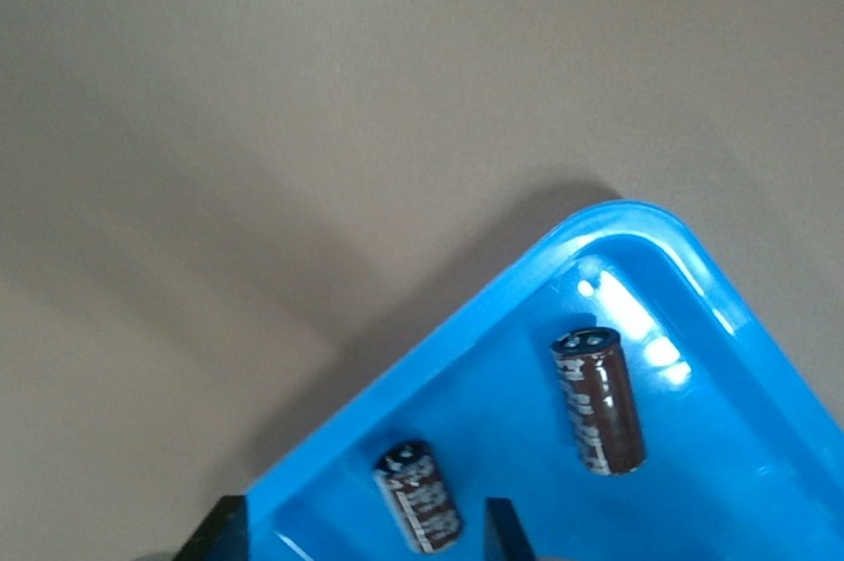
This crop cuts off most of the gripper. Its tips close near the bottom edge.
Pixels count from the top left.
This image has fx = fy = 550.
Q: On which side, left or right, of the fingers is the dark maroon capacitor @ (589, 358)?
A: Right, that's it.
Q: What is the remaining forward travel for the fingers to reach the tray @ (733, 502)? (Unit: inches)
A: 4.2 inches or so.
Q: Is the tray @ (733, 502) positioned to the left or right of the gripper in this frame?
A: Hmm, right.
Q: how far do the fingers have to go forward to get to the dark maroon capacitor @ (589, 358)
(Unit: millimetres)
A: Approximately 65 millimetres.
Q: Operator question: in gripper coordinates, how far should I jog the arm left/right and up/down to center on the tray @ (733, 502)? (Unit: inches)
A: It's 7.1 inches right and 1.3 inches down in the gripper's frame.
